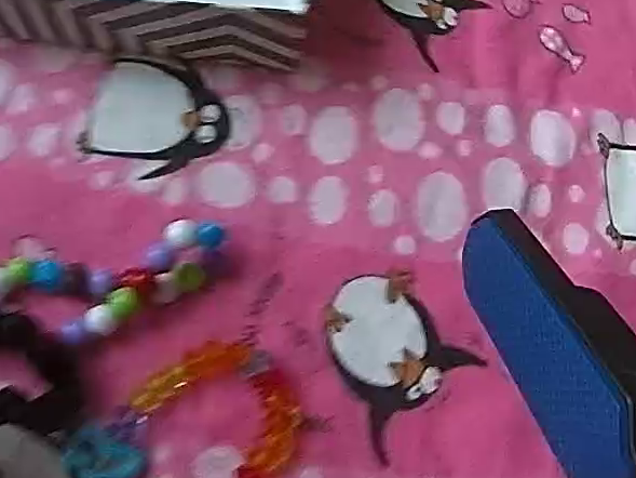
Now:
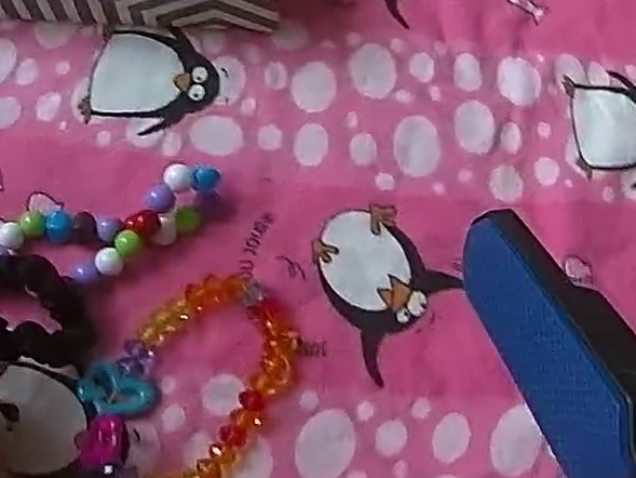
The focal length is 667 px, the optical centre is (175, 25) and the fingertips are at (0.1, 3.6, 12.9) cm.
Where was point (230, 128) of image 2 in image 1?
[241, 176]
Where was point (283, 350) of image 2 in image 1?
[285, 424]
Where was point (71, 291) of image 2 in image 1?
[60, 349]
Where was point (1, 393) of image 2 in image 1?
out of view
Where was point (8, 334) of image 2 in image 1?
out of view
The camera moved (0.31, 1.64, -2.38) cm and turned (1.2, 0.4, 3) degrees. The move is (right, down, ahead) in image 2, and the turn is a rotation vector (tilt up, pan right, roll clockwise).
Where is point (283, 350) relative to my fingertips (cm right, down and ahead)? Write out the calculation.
Match in image 1: (285, 424)
Lens distortion: too large to triangulate
Depth ~ 18.7 cm
Right of the camera ~ 3.3 cm
Down from the camera ~ 10.0 cm
Offset = (right, down, depth) - fingertips = (3.3, 10.0, 18.7) - (0.1, 3.6, 12.9) = (3.2, 6.4, 5.8) cm
If I closed now, would that point be between the fingertips? no
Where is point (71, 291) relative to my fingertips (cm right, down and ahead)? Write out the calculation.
Match in image 1: (60, 349)
Lens distortion: too large to triangulate
Depth ~ 19.7 cm
Right of the camera ~ -3.3 cm
Down from the camera ~ 8.4 cm
Offset = (right, down, depth) - fingertips = (-3.3, 8.4, 19.7) - (0.1, 3.6, 12.9) = (-3.4, 4.8, 6.8) cm
If I closed now, would that point be between the fingertips? no
